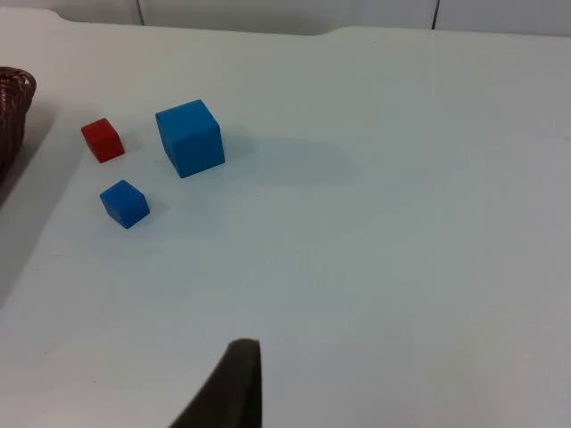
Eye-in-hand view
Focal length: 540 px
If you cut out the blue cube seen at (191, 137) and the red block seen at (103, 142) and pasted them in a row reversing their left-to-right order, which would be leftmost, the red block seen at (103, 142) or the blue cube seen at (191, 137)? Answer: the blue cube
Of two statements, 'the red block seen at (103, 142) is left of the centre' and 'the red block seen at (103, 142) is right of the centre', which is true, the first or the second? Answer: the first
